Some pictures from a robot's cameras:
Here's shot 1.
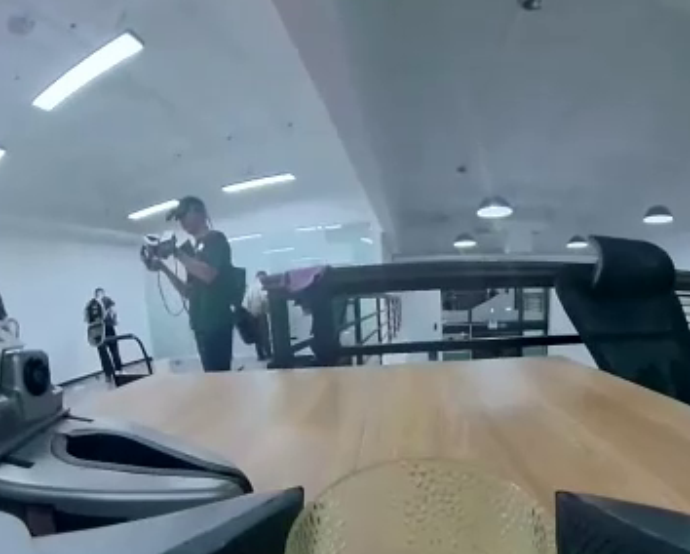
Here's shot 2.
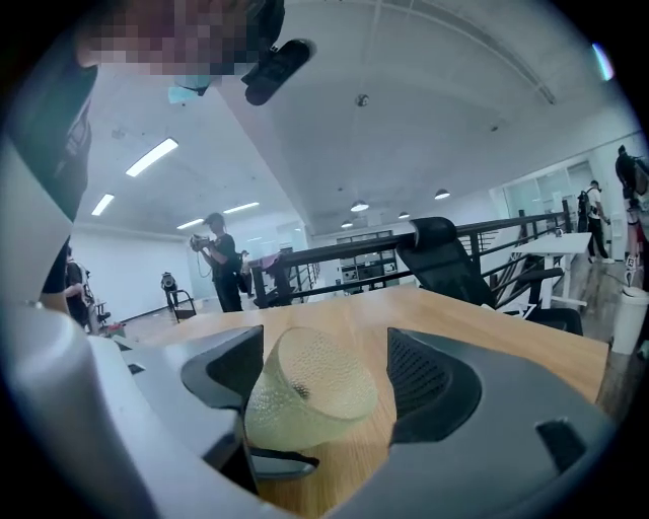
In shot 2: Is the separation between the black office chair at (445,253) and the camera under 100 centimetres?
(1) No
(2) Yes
2
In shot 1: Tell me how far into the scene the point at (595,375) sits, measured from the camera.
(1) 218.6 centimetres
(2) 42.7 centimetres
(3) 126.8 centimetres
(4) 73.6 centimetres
2
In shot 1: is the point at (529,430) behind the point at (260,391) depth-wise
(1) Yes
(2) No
2
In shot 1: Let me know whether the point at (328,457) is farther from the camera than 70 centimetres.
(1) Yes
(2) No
2
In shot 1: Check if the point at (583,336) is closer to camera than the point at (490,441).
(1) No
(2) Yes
1
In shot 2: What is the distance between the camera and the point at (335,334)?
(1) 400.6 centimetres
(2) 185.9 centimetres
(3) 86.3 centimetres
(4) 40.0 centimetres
4
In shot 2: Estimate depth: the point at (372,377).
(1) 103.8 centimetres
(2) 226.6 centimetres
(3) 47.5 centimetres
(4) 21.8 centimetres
4
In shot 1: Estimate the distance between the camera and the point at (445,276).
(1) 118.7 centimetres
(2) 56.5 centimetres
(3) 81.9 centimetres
3
